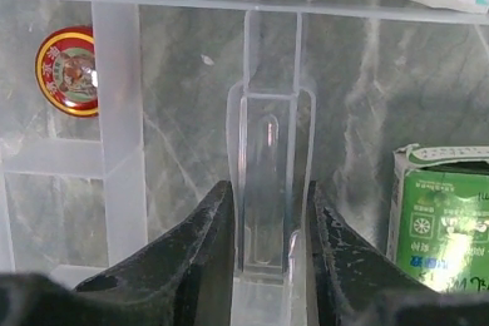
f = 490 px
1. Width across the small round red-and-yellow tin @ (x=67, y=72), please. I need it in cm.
approx. 1.8 cm
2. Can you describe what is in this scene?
Two black gripper fingers hold a long, clear plastic piece over a grey surface with pale veins. A clear plastic tray with compartments is on the left, with a small round tin in it. A green and white box with printed writing is on the right.
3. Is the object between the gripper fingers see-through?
Yes, it is made of clear material.
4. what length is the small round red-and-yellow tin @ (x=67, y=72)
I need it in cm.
approx. 2.5 cm
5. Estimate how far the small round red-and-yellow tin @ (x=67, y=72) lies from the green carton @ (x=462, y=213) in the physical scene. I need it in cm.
approx. 11.7 cm
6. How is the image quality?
Somewhat soft and low in resolution, with a bright glare spot at the lower right.
